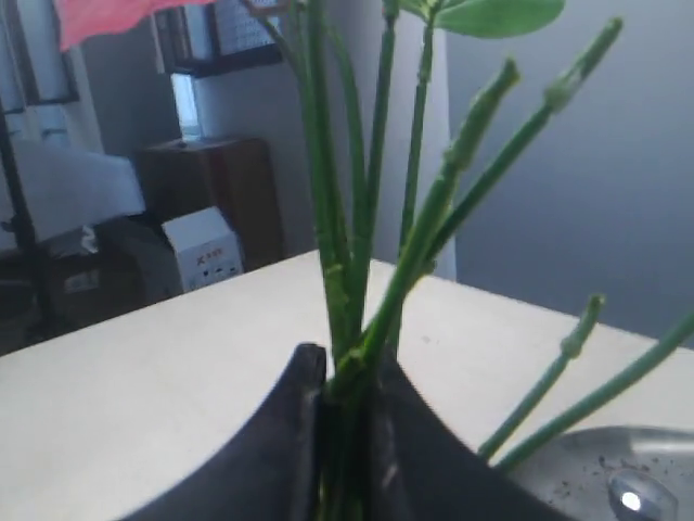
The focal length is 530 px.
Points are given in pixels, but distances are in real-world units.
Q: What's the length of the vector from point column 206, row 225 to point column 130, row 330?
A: 1.09m.
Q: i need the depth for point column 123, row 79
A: 2.70m.
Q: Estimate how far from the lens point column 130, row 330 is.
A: 0.81m.
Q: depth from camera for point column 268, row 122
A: 2.11m.
